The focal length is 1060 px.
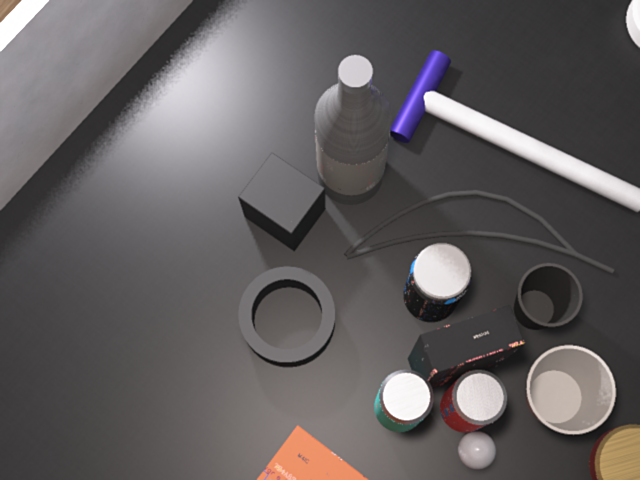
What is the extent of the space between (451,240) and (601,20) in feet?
1.070

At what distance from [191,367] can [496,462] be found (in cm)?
34.7

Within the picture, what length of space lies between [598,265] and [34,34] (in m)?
0.656

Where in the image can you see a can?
(473, 401)

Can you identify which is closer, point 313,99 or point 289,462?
point 289,462

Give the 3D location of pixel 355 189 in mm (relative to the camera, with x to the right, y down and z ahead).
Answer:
(39, -55, 1156)

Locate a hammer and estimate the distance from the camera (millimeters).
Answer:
(500, 135), 1207 millimeters

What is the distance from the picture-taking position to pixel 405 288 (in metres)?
1.148

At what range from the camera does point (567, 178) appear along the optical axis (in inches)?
47.52

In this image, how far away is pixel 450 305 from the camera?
108.3cm

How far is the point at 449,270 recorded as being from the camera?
1.053 m

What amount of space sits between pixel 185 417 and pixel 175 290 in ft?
0.465

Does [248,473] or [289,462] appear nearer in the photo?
[289,462]

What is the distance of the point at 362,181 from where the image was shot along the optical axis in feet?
3.712

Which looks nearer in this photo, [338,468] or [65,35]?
[338,468]

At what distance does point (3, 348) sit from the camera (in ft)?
3.878

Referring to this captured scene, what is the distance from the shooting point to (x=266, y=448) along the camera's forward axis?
1.152 m

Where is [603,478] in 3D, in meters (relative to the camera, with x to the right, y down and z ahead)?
(0.294, 0.248, 1.106)

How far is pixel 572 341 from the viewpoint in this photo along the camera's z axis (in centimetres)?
117.5
